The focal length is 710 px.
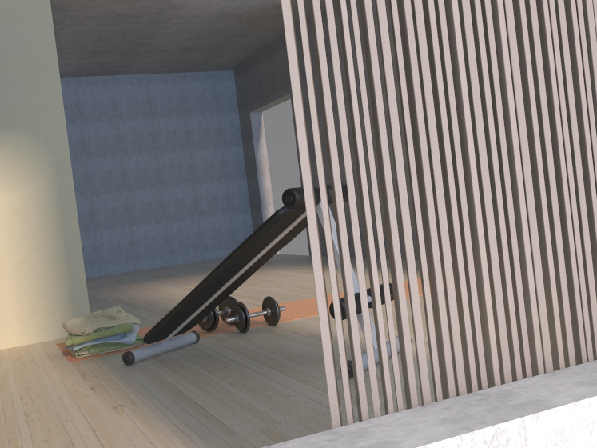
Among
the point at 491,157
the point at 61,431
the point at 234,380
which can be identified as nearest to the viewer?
the point at 491,157

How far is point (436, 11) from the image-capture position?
1510mm

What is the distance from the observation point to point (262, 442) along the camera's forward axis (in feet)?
6.86

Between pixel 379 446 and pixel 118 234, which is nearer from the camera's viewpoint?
pixel 379 446

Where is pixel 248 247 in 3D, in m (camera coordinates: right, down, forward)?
(-0.22, 0.10, 3.02)

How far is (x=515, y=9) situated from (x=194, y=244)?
8.97m

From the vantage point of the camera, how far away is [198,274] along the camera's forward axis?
8.19m

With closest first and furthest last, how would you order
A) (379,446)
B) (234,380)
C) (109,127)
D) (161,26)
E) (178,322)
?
(379,446) → (234,380) → (178,322) → (161,26) → (109,127)

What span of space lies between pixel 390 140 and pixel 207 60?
3736mm

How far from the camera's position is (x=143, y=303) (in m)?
5.91

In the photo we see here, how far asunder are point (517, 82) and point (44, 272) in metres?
3.64

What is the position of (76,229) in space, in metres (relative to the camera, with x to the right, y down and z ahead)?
(-1.45, 0.03, 4.56)

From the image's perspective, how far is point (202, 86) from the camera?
34.2ft

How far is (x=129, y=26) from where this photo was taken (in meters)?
7.49

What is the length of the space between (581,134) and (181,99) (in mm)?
9074

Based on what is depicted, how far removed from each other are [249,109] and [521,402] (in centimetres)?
914

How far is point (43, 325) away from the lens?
4466 millimetres

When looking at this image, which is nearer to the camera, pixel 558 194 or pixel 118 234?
pixel 558 194

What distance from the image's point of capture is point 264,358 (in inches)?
128

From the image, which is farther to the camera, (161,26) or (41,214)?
(161,26)

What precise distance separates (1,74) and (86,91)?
5.50m

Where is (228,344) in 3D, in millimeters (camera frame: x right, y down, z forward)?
(-362, 625, 3670)

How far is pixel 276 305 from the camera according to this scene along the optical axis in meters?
4.01
